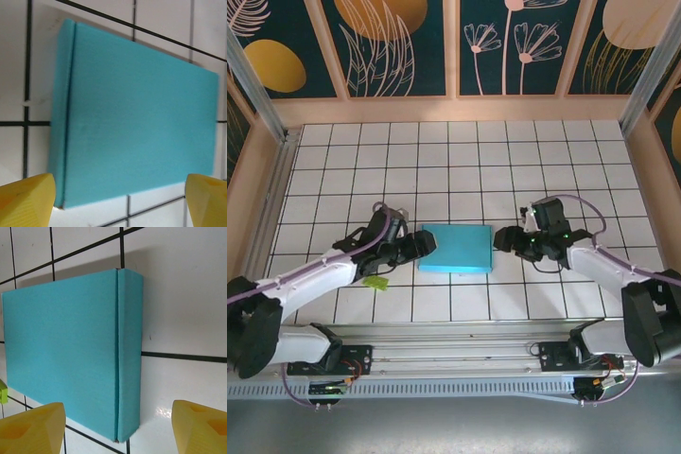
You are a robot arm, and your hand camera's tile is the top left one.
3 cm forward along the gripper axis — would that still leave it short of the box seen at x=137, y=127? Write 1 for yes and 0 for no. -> 1
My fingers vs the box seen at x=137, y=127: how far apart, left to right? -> Right 1.5 cm
